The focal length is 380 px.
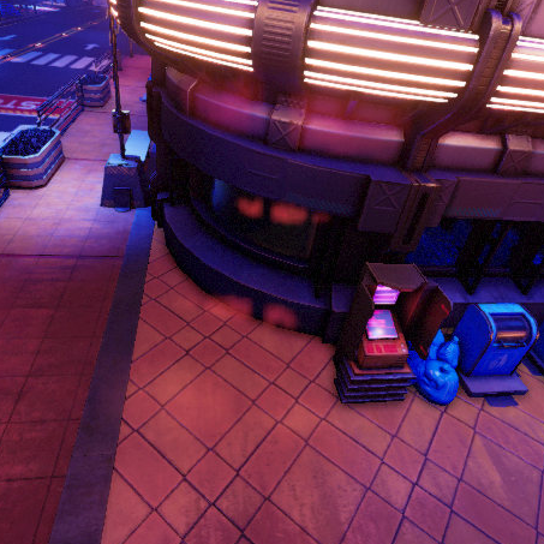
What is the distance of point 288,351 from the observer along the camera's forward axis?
6.37 m

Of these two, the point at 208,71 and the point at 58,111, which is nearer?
the point at 208,71

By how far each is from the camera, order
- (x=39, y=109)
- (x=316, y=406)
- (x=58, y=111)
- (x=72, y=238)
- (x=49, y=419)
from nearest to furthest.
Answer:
1. (x=49, y=419)
2. (x=316, y=406)
3. (x=72, y=238)
4. (x=39, y=109)
5. (x=58, y=111)

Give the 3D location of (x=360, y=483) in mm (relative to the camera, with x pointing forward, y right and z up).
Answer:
(4851, 1077, -2569)

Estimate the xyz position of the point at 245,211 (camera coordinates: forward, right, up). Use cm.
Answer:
(675, -48, 107)

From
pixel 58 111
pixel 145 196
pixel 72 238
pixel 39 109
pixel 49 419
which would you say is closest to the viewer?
pixel 49 419

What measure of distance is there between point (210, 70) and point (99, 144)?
825 cm

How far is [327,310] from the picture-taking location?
6365 millimetres

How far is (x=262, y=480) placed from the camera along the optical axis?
470cm

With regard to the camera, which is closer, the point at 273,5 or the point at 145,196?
the point at 273,5

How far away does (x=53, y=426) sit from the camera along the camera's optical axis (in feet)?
15.9

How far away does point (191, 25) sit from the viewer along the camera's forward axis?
4.27 meters

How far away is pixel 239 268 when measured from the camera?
6769 mm

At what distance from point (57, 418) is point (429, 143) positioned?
236 inches

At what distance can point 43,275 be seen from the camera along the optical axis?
22.9 ft

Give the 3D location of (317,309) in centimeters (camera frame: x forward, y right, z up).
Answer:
(638, 74, -60)

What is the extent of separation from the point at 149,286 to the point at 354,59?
203 inches

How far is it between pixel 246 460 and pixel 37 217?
7.05 metres

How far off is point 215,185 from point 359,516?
18.1 ft

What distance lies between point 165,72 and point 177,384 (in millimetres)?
5771

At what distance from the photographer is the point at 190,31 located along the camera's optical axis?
14.2 feet

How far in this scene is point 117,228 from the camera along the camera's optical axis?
853cm

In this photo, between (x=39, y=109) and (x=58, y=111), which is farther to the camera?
(x=58, y=111)
